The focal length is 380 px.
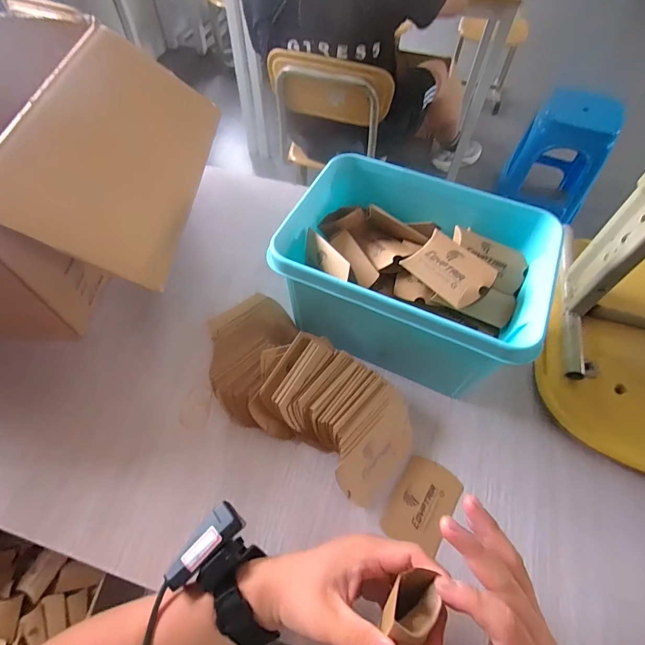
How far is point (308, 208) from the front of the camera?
426mm

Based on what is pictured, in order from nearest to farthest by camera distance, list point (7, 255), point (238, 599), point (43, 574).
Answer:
point (238, 599)
point (7, 255)
point (43, 574)

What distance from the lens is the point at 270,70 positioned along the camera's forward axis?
101.2 cm

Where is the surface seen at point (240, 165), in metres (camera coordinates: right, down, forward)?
(-0.415, -0.792, 1.896)

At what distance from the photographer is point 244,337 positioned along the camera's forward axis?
471 millimetres

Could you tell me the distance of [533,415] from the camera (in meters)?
0.451

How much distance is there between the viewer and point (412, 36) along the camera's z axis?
2077mm

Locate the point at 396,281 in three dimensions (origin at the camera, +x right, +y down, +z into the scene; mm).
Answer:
(83, -45, 417)

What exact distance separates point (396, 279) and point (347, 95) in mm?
813

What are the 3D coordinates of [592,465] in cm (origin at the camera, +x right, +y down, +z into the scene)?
(30.3, 16.0, 42.1)

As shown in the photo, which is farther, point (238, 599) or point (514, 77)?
point (514, 77)

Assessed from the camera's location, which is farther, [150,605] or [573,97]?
[573,97]

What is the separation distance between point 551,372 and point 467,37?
220.0 centimetres

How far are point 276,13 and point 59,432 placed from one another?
102.6 centimetres

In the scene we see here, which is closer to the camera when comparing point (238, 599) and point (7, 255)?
point (238, 599)

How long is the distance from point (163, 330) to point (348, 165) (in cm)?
32.2

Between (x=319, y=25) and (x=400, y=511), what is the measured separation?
1.052 m

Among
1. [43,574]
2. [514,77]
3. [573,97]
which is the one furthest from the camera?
[514,77]

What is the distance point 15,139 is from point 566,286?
2.188 ft

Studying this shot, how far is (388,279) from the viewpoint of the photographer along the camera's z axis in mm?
424

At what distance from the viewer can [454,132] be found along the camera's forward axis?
1.618 meters

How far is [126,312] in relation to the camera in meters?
0.520

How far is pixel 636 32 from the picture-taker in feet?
5.189
